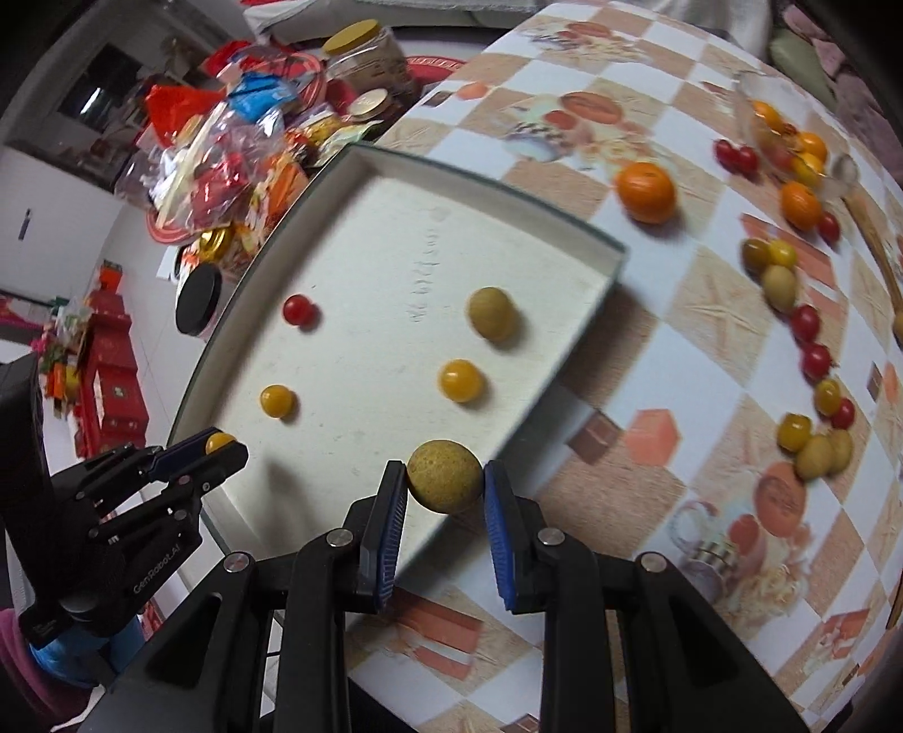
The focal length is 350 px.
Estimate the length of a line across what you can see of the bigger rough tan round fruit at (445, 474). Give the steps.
Real size ≈ 2.6 cm
Edge pixels: (445, 440), (445, 514)
Size in pixels = 514 - 440 = 74 px
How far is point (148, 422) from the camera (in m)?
1.242
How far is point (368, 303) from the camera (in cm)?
21.3
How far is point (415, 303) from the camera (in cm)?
20.3
